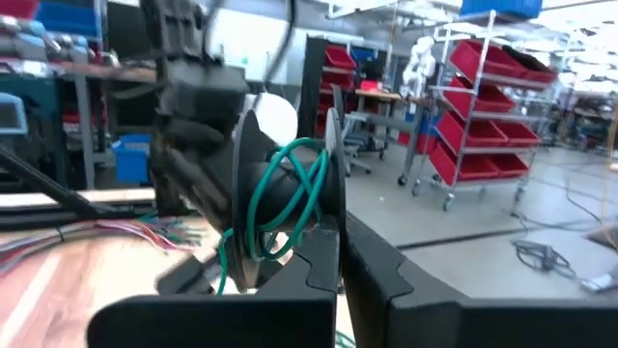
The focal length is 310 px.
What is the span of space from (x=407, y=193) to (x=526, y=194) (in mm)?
1524

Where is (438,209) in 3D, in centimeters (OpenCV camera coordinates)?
(121.8, 31.8, 295.6)

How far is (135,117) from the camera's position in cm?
289.5

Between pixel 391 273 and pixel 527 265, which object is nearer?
pixel 391 273

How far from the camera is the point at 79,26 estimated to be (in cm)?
327.7

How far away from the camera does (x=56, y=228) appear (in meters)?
0.537

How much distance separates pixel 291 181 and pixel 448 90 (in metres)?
3.139

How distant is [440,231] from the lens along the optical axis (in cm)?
249.7

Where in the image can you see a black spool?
(285, 197)

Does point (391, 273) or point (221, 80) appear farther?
point (221, 80)

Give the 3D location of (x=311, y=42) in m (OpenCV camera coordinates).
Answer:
(0.013, -2.029, 4.729)

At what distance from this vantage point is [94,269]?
464mm

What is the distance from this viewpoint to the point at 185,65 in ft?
0.862

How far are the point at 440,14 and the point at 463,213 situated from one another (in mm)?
3703

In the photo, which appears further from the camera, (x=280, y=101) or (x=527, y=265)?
(x=527, y=265)

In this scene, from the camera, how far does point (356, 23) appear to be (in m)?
5.248

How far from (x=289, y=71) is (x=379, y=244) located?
211.82 inches

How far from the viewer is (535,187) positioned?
3.930 meters
